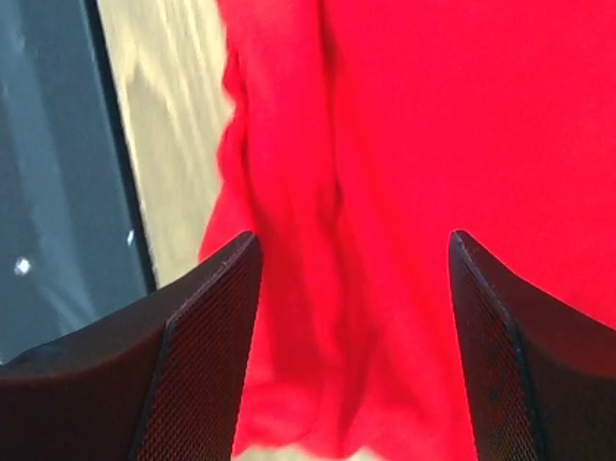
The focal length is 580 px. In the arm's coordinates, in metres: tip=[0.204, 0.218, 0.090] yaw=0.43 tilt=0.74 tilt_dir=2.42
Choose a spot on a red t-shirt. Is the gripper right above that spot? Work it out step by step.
Red t-shirt: pixel (544, 34)
Where the gripper would land: (428, 182)
Offset right in the picture: about 0.040 m
Offset up in the picture: about 0.054 m
Picture right, in the arm's axes = (cos(yaw), sin(yaw)) = (cos(0.43), sin(0.43)) = (0.909, 0.417)
Picture up, in the arm's axes = (-sin(yaw), cos(yaw)) = (-0.417, 0.909)
Move = offset right * picture right + offset up * picture up = 0.040 * (0.909, 0.417) + 0.054 * (-0.417, 0.909) = (0.014, 0.066) m
Goal = tip + move = (0.204, 0.218) + (0.014, 0.066) = (0.218, 0.284) m
Length of the move = sqrt(0.014^2 + 0.066^2) = 0.067 m
Lined up (within 0.02 m)? 0.067 >= 0.02, so no
